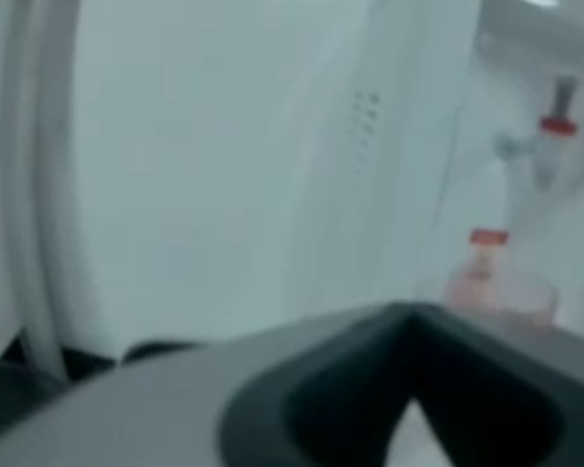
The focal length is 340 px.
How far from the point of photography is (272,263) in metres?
0.579

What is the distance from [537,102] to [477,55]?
6.3 cm

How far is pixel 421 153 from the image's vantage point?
0.564 feet

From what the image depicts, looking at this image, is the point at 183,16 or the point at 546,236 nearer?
the point at 546,236

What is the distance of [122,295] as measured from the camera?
0.592 metres

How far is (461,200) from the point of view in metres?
0.214

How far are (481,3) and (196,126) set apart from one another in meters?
0.422

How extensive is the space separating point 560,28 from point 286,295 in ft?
1.793

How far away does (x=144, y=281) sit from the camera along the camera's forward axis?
58.2 centimetres

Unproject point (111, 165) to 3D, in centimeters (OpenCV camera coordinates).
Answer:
(-27.1, -8.8, 50.7)

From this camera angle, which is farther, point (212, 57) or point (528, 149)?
point (212, 57)

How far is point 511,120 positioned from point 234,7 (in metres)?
0.406

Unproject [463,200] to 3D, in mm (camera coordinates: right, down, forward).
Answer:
(117, -19, 214)

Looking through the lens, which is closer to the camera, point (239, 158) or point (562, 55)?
point (562, 55)

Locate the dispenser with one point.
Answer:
(564, 77)

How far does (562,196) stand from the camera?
21.7cm

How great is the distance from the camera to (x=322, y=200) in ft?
1.762

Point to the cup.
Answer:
(502, 286)

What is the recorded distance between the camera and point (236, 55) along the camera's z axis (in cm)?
44.6
